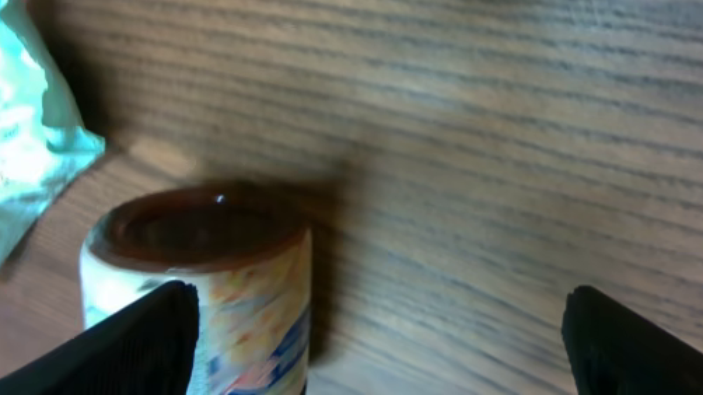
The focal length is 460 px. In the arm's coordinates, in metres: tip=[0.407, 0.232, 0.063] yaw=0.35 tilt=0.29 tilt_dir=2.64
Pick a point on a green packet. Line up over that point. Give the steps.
Green packet: pixel (18, 147)
Where the gripper would land: (423, 200)
Error right in the picture ≈ -0.130 m
Error up in the picture ≈ 0.020 m
Picture right, in the arm's axes = (cos(yaw), sin(yaw)) = (cos(0.35), sin(0.35)) = (0.939, 0.343)
Picture up, in the arm's axes = (-sin(yaw), cos(yaw)) = (-0.343, 0.939)
Move = error right × picture right + error up × picture up = -0.130 × (0.939, 0.343) + 0.020 × (-0.343, 0.939) = (-0.129, -0.026) m
Target = tip + move = (0.407, 0.232) + (-0.129, -0.026) = (0.278, 0.206) m
Distance to move = √((-0.129)² + (-0.026)²) = 0.132 m
Lined up before the move (within 0.02 m)? 0.132 ≥ 0.02, so no
